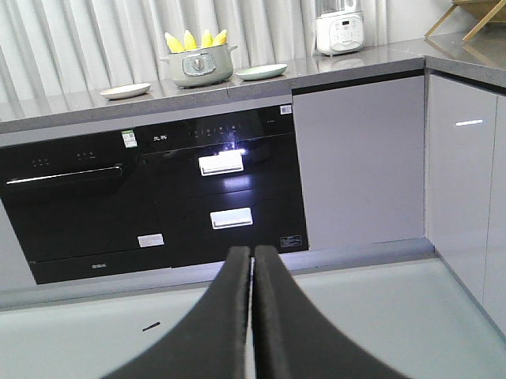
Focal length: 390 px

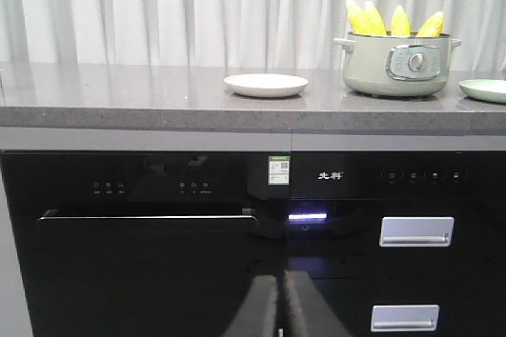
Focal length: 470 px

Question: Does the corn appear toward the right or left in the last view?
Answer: right

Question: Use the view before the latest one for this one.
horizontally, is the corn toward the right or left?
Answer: left

